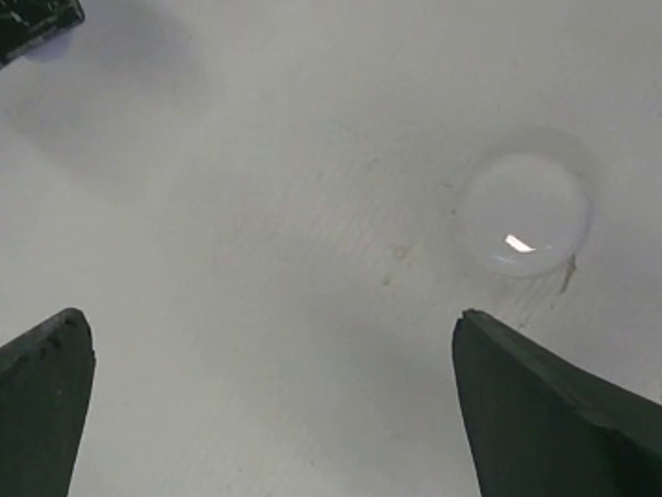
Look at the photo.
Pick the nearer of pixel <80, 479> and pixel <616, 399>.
It looks like pixel <616, 399> is nearer.

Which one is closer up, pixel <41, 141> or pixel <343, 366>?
That would be pixel <343, 366>.

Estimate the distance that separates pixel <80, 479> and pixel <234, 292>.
~124 mm

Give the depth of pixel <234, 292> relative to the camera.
It's 337 mm away.

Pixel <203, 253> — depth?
It's roughly 345 mm from the lens.

